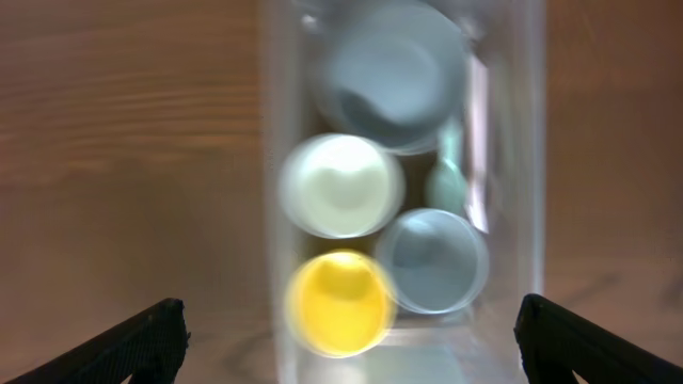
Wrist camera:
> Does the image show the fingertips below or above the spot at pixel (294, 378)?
above
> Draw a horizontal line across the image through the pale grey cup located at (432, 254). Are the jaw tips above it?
no
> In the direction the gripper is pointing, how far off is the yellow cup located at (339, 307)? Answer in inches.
~4.9 inches
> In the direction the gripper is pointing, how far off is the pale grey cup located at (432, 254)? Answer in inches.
~5.7 inches
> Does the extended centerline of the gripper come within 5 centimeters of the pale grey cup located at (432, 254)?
no
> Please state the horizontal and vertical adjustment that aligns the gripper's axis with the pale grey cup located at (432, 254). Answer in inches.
right by 2.7 inches, down by 3.4 inches
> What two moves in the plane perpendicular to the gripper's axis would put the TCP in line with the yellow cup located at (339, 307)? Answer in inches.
left by 0.1 inches, down by 4.7 inches
